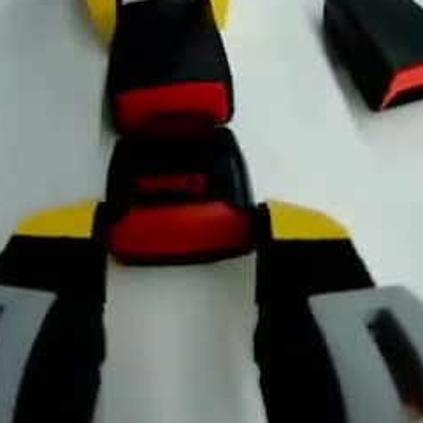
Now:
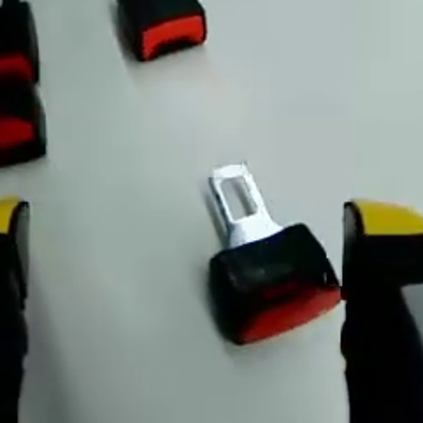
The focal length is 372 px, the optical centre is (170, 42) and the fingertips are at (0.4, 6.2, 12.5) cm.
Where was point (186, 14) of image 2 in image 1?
out of view
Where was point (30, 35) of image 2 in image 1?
[219, 56]
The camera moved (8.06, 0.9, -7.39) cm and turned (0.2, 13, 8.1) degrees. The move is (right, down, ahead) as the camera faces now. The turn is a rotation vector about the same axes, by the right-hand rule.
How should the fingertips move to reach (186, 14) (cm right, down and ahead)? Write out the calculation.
Same point in image 1: out of view, so can't triangulate
Depth ≈ 23.6 cm
Right of the camera = (x - centre x) × depth / focal length = (186 - 170) × 23.6 / 372 = 1.0 cm
Down from the camera = (y - centre y) × depth / focal length = (14 - 42) × 23.6 / 372 = -1.8 cm
From the fingertips = (right, down, depth) - fingertips = (1.0, -1.8, 23.6) - (0.4, 6.2, 12.5) = (0.6, -8.0, 11.1) cm
Is that point where the fingertips would close? no
